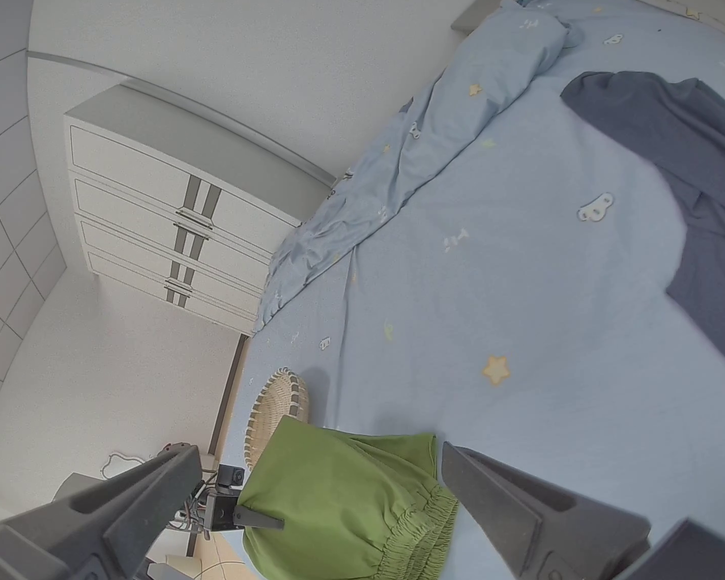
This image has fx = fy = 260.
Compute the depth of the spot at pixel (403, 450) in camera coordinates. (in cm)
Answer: Roughly 30.3 centimeters.
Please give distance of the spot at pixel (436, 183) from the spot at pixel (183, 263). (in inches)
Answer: Best guess: 71.2 inches.
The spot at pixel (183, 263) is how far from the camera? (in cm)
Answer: Depth: 165.6 centimeters.
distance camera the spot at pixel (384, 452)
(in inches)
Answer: Looks like 11.6 inches.
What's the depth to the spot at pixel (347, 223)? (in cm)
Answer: Maybe 78.8 centimeters.
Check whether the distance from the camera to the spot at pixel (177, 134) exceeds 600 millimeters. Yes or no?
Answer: Yes
